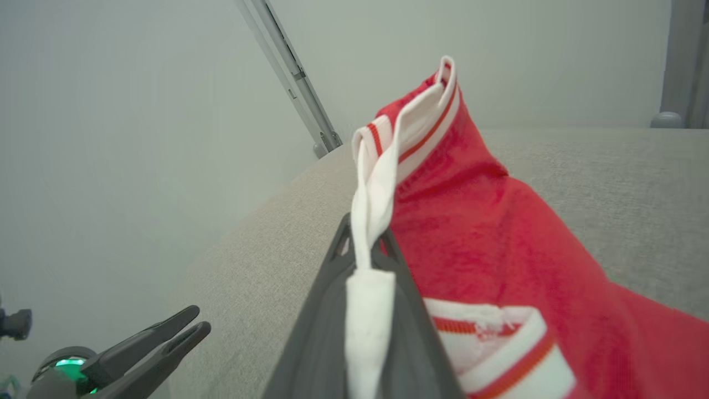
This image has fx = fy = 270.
(1) Depth estimate for the surface at [622, 167], please. Give it in centimeters.
Solution: 24.1 centimeters
(2) How much distance separates the camera from the surface at [265, 298], in centimeters?
Solution: 31.1 centimeters
(3) Which is further into the scene, the surface at [221, 323] or the surface at [657, 179]?
Solution: The surface at [221, 323]
(4) Of the two, the surface at [276, 220] and the surface at [251, 382], which one is farther back?
Solution: The surface at [276, 220]
